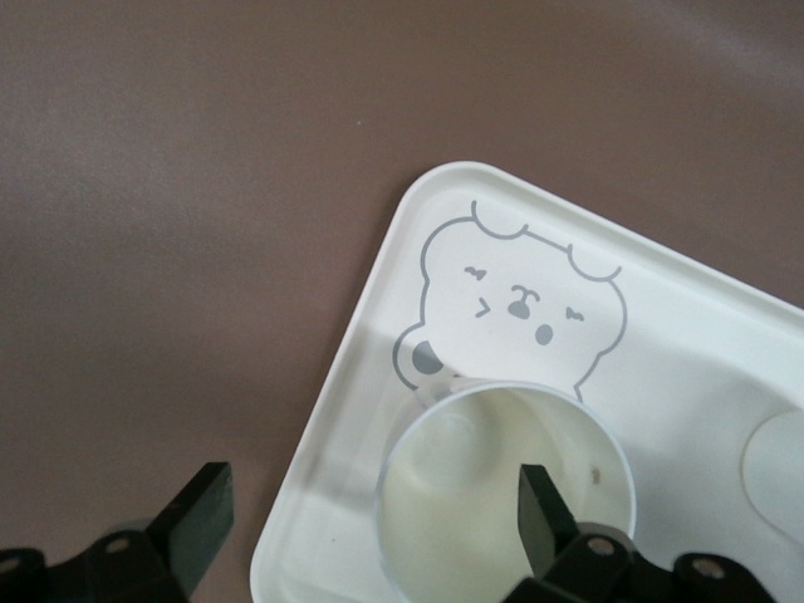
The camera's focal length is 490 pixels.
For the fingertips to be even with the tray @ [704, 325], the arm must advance 0.073 metres.
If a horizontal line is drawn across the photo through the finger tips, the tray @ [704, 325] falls above it.
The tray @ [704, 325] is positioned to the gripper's right.
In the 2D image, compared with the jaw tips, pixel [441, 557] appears lower.
